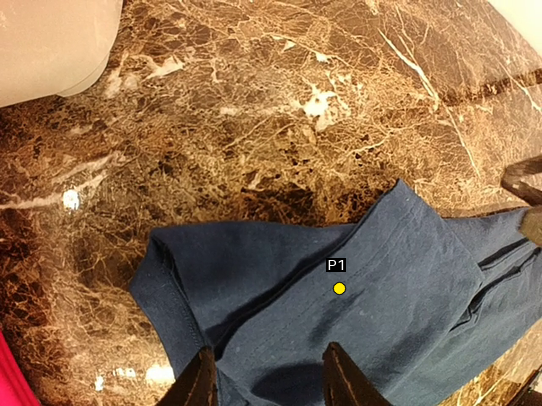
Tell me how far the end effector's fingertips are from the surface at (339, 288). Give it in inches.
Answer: 2.4 in.
